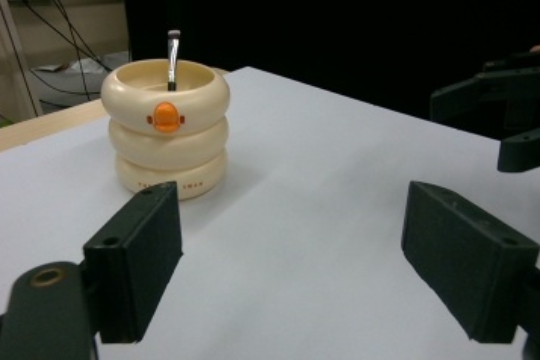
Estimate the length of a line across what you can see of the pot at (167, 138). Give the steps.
Real size ~ 9.6 cm
Edge pixels: (109, 129), (227, 129)
Size in the image = 227 - 109 = 118 px
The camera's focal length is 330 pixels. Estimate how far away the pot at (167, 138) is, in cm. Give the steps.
Distance from the camera = focal length * real size / size in the image = 330 * 9.6 / 118 = 26.8 cm
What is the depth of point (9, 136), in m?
0.397
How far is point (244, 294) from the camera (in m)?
0.223
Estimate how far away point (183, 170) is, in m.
0.274
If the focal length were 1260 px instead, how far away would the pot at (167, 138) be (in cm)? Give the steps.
Distance from the camera = focal length * real size / size in the image = 1260 * 9.6 / 118 = 102.5 cm
